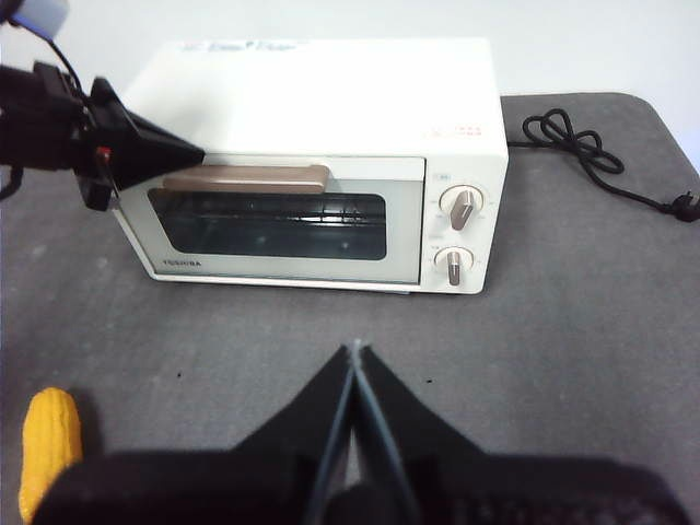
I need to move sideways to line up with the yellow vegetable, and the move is 25.4 cm left.
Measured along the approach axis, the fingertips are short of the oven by 35.3 cm.
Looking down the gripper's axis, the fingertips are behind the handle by 28.6 cm.
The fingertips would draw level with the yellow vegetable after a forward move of 21.0 cm.
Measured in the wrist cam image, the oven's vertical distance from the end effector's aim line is 4.3 cm up.
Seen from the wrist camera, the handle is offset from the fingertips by 9.1 cm left.
